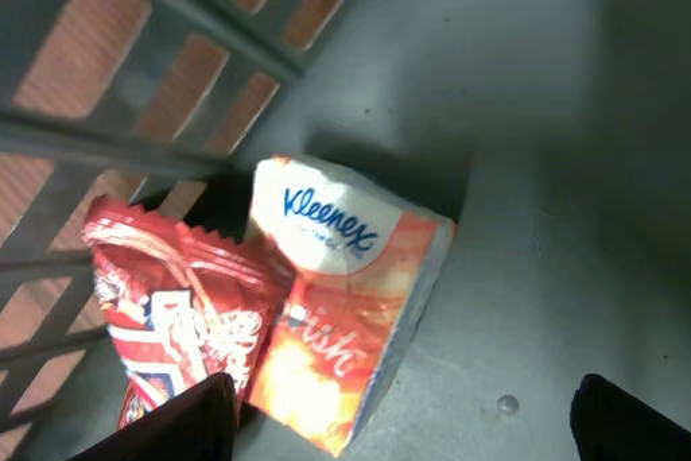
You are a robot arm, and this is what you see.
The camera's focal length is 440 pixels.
<question>how wide is the red snack packet at x=190, y=294, more than 100 mm? Yes or no?</question>
<answer>No.</answer>
<question>For this image, determine the depth of the red snack packet at x=190, y=294. No need to be exact. Tell me briefly.</question>
<answer>Approximately 109 mm.</answer>
